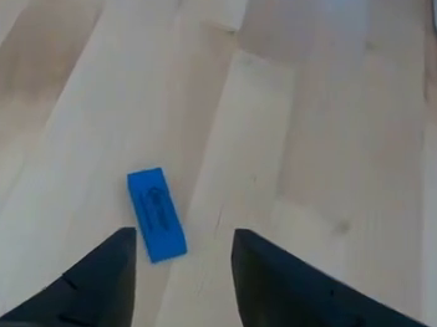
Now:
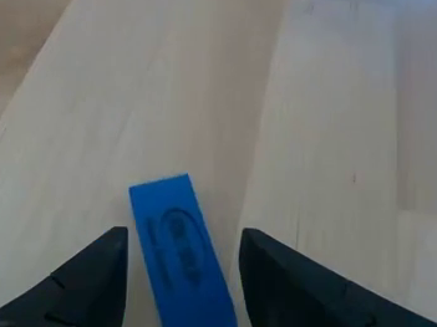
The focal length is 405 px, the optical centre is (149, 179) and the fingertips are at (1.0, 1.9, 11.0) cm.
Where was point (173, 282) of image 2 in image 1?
[153, 227]
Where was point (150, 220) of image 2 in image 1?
[140, 193]
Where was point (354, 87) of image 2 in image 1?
[266, 120]
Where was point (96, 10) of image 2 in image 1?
[109, 44]
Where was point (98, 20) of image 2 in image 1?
[111, 52]
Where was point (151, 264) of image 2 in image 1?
[141, 216]
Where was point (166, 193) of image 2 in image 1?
[149, 178]
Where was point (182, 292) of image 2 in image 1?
[158, 232]
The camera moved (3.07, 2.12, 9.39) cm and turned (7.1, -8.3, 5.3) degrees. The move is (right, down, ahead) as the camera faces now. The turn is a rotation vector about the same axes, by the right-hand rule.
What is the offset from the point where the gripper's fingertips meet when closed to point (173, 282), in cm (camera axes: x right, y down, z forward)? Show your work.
Same point in image 1: (153, 227)
Lens distortion: small
Corrected for the turn = (153, 227) rotated by (-7.1, 8.3, -5.3) degrees = (220, 277)
Shift in x = 220 - 173 = 47 px
Pixels from centre = 220 - 149 = 71 px
Depth = (focal length * move right - pixels from centre * move ahead) / shift = (405 * 3.07 - 71 * 9.39) / 47 = (1243.35 - 666.69) / 47 = 576.66 / 47 = 12.3 cm
Right of the camera = (x - centre x) * depth / focal length = (173 - 149) * 12.3 / 405 = 0.7 cm
Down from the camera = (y - centre y) * depth / focal length = (282 - 179) * 12.3 / 405 = 3.1 cm
From the fingertips = (right, down, depth) - fingertips = (0.7, 3.1, 12.3) - (1.0, 1.9, 11.0) = (-0.3, 1.2, 1.3) cm
Would closing now pinch that exact spot? maybe
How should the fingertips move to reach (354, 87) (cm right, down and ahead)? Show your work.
Same point in image 1: (266, 120)
Lens distortion: small
Corrected for the turn = (266, 120) rotated by (-7.1, 8.3, -5.3) degrees = (327, 155)
Shift in y = 155 - 87 = 68 px
Pixels from centre = 155 - 179 = -24 px
Depth = (focal length * move down - pixels from centre * move ahead) / shift = (405 * 2.12 - (-24) * 9.39) / 68 = (858.6 - (-225.36)) / 68 = 1083.96 / 68 = 15.9 cm
Right of the camera = (x - centre x) * depth / focal length = (354 - 149) * 15.9 / 405 = 8.0 cm
Down from the camera = (y - centre y) * depth / focal length = (87 - 179) * 15.9 / 405 = -3.6 cm
From the fingertips = (right, down, depth) - fingertips = (8.0, -3.6, 15.9) - (1.0, 1.9, 11.0) = (7.0, -5.5, 4.9) cm
Would closing now pinch that exact spot? no
